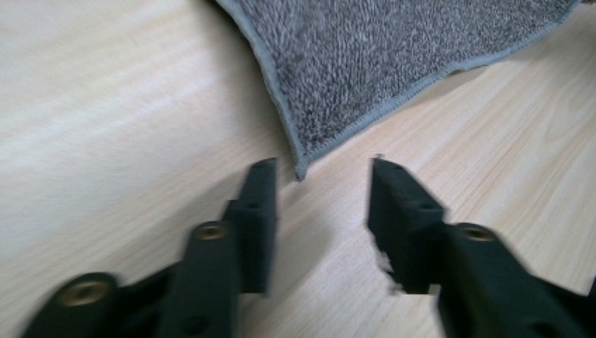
Q: am i right that pixel (162,54) is further from camera than pixel (405,62)
A: No
Q: am i right that pixel (269,135) is further from camera than pixel (477,110)
A: No
Q: am i right that pixel (541,307) is further from camera than pixel (324,210)
A: No
Q: How far are pixel (324,210) and pixel (405,62) from each other, in inches?
A: Roughly 3.7 in
Q: i need the depth for pixel (291,48)
Report lengths in inches.
A: Roughly 4.7 in
Q: What distance is there between pixel (269,135) and pixel (162,54), in inches?
A: Roughly 2.1 in
